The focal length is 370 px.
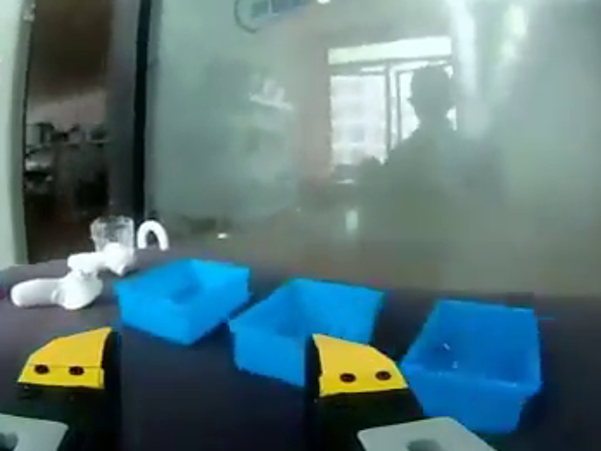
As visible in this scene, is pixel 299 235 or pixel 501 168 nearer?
pixel 501 168

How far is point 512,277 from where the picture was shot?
1.780ft

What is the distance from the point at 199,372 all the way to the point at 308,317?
0.175 meters

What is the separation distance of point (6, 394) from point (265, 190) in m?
0.587

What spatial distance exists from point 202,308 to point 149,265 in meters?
0.321

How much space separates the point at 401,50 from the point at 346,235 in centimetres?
33.7

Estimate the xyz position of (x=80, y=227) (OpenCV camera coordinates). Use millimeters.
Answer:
(-832, 31, 1224)

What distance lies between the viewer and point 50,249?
4.501 ft

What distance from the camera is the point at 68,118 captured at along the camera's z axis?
3.737 ft

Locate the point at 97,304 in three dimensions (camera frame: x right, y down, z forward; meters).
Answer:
(-0.280, 0.124, 0.458)

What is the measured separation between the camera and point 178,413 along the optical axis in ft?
0.893

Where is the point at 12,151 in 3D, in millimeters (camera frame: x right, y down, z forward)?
(-1294, -299, 1265)

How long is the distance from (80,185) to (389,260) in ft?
3.688

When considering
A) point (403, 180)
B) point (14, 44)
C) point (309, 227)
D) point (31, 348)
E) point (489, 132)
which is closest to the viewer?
point (31, 348)

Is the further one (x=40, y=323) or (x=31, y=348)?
(x=40, y=323)

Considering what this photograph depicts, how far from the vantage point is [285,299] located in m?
0.450

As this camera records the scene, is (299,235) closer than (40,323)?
No

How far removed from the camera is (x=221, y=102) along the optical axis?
0.741 metres

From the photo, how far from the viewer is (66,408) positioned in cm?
6.3

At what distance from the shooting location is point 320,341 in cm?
10.4

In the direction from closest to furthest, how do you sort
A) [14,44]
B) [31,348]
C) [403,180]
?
[31,348]
[403,180]
[14,44]

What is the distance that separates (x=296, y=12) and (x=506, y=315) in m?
0.613

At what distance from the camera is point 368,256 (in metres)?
0.658
